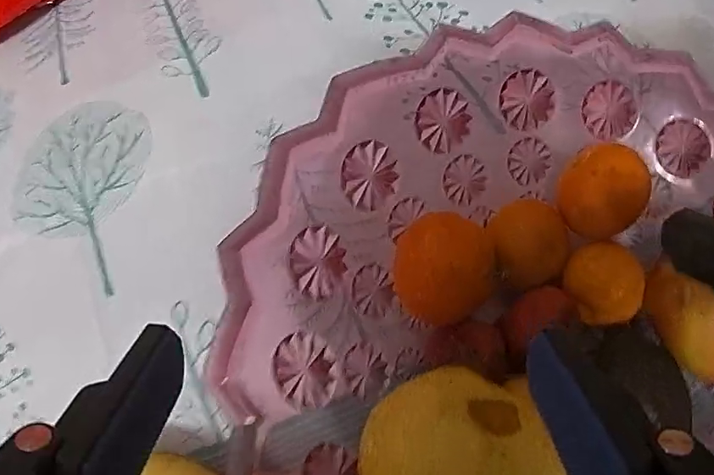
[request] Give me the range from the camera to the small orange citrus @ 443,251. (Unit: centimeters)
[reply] The depth is 19.5 centimeters.
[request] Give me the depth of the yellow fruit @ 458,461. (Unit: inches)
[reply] The depth is 5.3 inches.
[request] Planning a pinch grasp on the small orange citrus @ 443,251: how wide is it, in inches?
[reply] Approximately 1.6 inches.
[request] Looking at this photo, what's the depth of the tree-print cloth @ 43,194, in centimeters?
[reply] Around 27.1 centimeters.
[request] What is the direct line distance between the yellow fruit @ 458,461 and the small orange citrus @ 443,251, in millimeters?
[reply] Approximately 83 millimeters.
